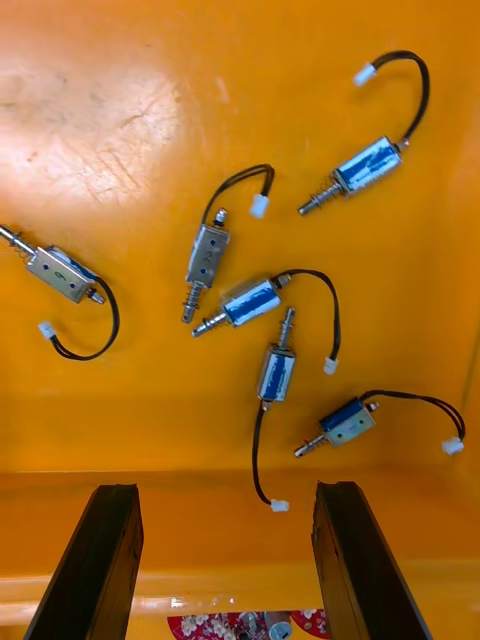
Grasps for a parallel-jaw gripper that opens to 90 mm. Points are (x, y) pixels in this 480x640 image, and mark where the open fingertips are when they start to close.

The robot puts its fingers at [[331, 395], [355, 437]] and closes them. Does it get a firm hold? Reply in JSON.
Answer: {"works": true}

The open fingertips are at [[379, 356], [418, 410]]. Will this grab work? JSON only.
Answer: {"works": false, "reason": "slips"}

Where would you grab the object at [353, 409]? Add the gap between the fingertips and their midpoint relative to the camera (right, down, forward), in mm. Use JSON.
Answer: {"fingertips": [[319, 392], [355, 447]], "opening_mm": 48, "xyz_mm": [66, 68, 240]}

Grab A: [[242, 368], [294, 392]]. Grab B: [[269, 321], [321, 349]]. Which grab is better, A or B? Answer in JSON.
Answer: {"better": "A", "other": "slips"}

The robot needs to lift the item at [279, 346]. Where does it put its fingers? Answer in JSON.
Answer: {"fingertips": [[229, 373], [312, 387]]}

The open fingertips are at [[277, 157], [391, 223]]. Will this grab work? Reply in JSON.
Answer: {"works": false, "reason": "blocked"}

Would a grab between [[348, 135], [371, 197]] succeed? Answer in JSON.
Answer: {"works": true}

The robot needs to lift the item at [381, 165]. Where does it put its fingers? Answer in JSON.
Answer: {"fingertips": [[322, 147], [357, 212]]}

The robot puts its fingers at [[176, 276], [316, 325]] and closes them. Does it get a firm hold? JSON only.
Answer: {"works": false, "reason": "finger_hits_object"}

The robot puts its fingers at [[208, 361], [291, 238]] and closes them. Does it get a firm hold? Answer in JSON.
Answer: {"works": true}

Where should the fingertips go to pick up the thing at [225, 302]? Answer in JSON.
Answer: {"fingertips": [[206, 280], [349, 301]]}

